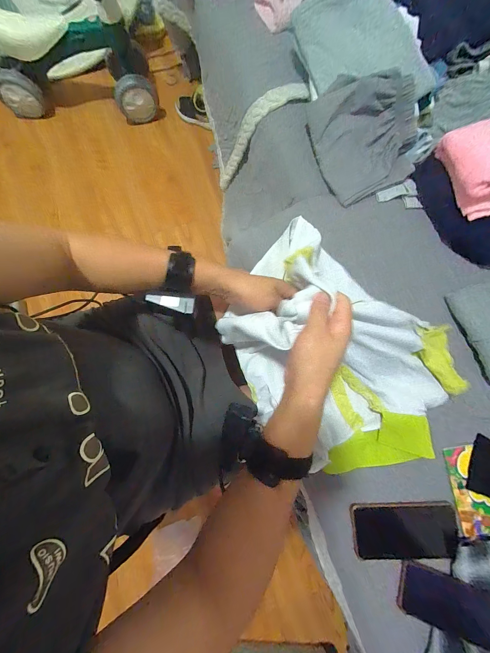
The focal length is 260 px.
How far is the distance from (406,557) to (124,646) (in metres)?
0.460

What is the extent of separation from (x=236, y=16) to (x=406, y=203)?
686 mm

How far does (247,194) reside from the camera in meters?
0.720

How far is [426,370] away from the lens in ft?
1.534

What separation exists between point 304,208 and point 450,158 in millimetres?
263

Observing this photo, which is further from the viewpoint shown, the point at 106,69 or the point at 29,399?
the point at 106,69

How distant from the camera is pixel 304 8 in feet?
1.589

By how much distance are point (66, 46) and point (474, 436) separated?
5.000 feet

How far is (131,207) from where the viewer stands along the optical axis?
38.81 inches

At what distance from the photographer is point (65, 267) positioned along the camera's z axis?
0.950 ft

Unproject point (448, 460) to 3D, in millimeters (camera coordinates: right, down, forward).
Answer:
(350, 230, 470)

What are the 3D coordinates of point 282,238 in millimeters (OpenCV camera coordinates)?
(70, -174, 497)

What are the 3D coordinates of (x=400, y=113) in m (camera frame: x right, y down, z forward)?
(0.292, -0.406, 0.488)

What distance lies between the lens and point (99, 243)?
1.035ft

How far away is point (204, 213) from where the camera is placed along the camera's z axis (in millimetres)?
951

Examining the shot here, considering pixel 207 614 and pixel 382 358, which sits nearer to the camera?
pixel 207 614

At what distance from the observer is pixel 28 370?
0.677ft

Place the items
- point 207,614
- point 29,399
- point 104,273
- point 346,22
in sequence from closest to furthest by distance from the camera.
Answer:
point 29,399, point 207,614, point 104,273, point 346,22

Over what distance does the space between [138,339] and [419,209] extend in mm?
594

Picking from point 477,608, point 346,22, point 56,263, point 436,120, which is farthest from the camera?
point 436,120

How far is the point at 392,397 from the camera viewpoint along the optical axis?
462mm

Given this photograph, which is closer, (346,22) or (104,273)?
(104,273)

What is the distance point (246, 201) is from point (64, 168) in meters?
0.880
